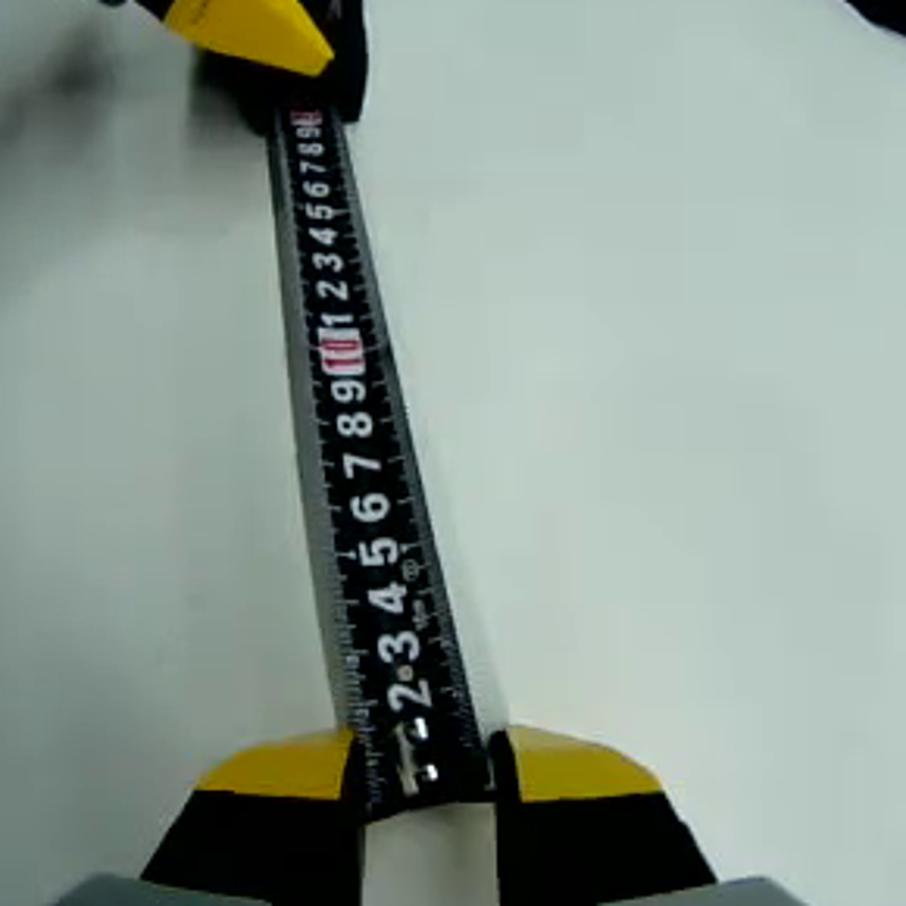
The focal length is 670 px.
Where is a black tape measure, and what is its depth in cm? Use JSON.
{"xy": [379, 588], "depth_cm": 12.7}
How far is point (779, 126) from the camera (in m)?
0.220
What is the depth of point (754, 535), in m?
0.146
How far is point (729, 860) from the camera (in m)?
0.111
